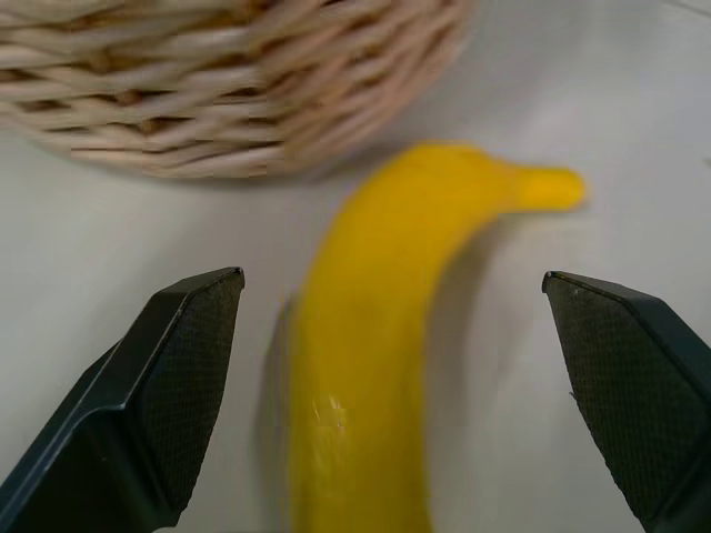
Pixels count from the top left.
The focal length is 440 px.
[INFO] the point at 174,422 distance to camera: 66 millimeters
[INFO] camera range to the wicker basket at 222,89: 102 millimeters
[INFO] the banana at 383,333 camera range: 95 millimeters
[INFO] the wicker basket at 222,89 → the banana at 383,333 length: 67 millimeters
